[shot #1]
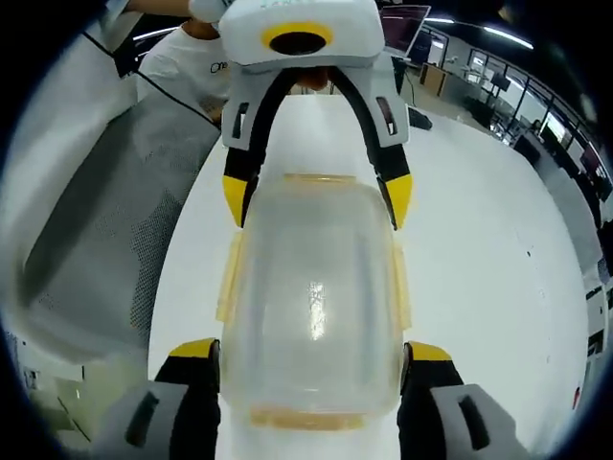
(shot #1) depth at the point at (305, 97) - 17 in
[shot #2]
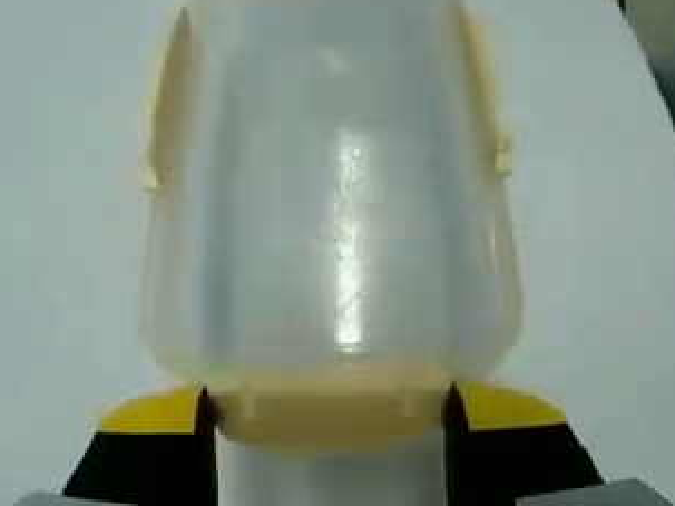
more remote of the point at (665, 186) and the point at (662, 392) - The point at (665, 186)
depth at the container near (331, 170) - 8 in
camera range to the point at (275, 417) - 5 in
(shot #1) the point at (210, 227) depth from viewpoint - 9 in
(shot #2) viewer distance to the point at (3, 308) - 8 in
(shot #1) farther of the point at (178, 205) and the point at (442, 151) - The point at (442, 151)
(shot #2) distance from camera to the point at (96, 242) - 8 in
